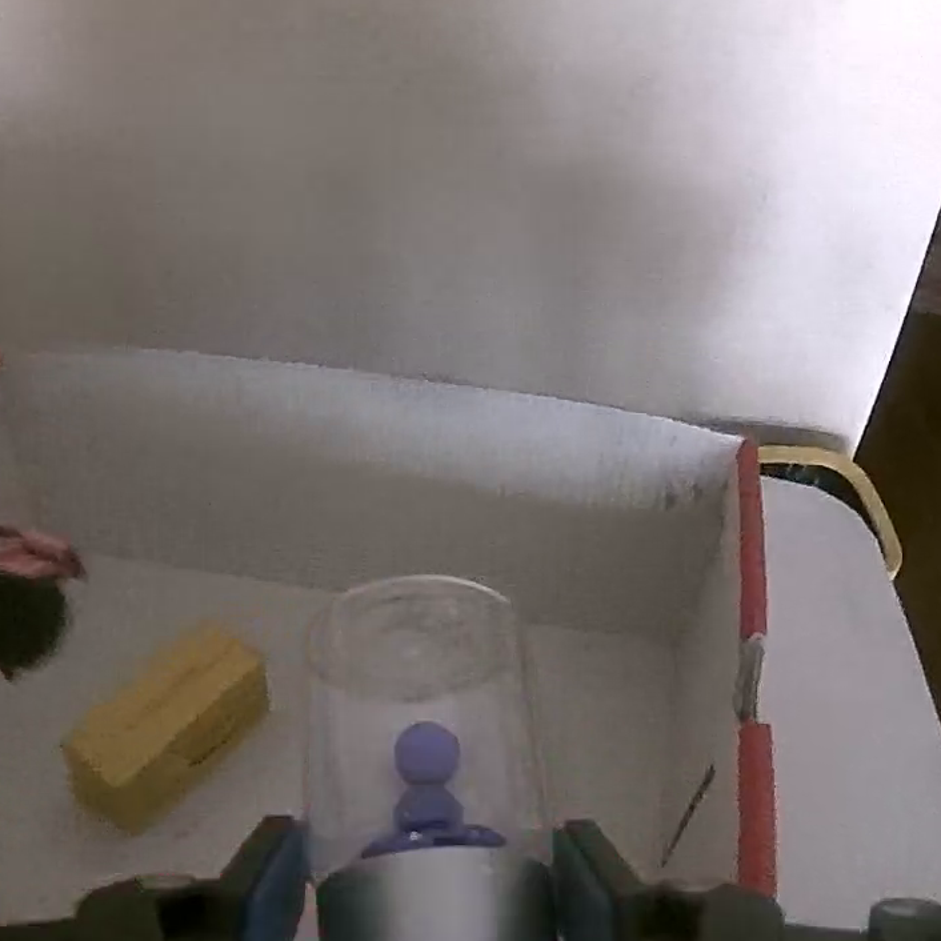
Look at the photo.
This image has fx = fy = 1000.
<question>Ignore everything else; how wide is the yellow block? A rough figure will do.</question>
<answer>4 cm.</answer>
<question>Can u tell how long the yellow block is
A rough figure will do.</question>
<answer>8 cm.</answer>
